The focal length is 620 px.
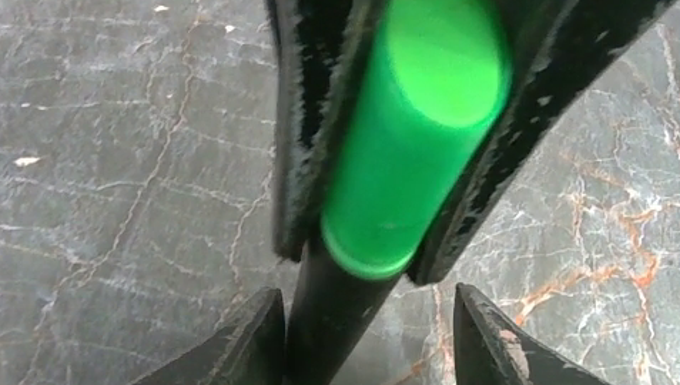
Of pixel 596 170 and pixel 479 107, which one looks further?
pixel 596 170

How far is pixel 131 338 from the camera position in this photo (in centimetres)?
15.2

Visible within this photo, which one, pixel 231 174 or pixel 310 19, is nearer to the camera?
pixel 310 19

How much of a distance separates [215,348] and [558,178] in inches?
5.49

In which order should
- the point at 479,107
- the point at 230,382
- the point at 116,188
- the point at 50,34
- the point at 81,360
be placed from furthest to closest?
the point at 50,34, the point at 116,188, the point at 81,360, the point at 230,382, the point at 479,107

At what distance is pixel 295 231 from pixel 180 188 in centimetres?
9.4

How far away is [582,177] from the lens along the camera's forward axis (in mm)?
204

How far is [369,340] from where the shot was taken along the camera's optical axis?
0.161 m

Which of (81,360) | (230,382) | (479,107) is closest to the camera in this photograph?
(479,107)

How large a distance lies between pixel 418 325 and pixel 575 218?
6.7cm

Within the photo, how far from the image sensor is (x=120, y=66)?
0.200m

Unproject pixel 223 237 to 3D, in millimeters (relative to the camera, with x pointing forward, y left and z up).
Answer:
(171, 32, -13)

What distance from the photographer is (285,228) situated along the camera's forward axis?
9.3cm

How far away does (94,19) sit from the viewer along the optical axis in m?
0.210

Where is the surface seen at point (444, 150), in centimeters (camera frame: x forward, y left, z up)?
(6.5, -1.1, 0.4)

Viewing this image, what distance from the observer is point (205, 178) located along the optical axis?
0.594 feet

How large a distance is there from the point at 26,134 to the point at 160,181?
0.133 ft

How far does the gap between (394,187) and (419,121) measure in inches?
0.44

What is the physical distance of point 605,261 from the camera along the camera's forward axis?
0.611 feet

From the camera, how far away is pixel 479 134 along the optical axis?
0.215 feet

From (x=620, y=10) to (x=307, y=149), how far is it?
39 mm

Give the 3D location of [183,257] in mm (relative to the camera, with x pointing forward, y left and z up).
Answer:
(166, 42, -17)

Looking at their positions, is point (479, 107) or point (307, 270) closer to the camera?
point (479, 107)
